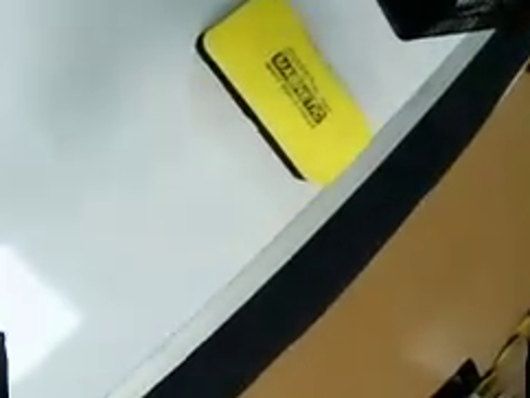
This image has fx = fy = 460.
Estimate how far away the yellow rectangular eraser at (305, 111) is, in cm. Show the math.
Actual span ≈ 11.1 cm
Opposite edges: (232, 11), (347, 168)
Span in pixels = sqrt((347 - 232)^2 + (168 - 11)^2) = 195 px
Depth = focal length * actual span / span in pixels = 460 * 11.1 / 195 = 26.2 cm
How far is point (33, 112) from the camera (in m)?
0.217
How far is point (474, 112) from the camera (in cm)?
35.3
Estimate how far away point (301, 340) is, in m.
1.212
